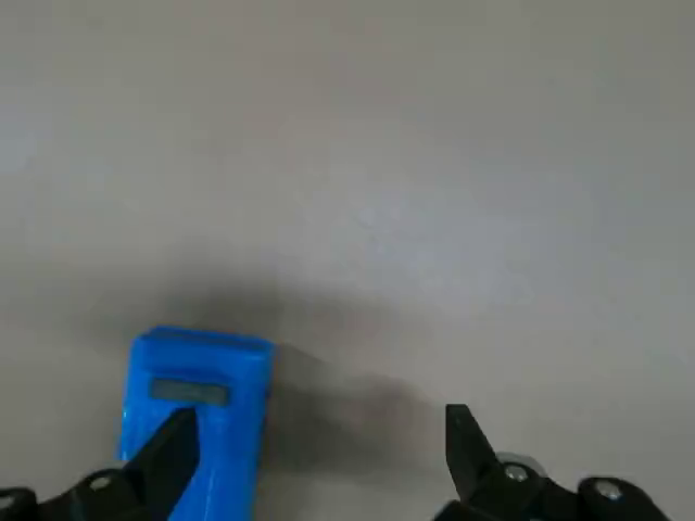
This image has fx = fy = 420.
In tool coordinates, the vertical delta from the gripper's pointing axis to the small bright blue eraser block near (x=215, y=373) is 1.0 cm up.
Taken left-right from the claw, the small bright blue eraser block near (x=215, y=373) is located 4.3 cm to the left.
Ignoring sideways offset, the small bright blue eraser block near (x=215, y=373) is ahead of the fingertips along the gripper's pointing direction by 0.8 cm.
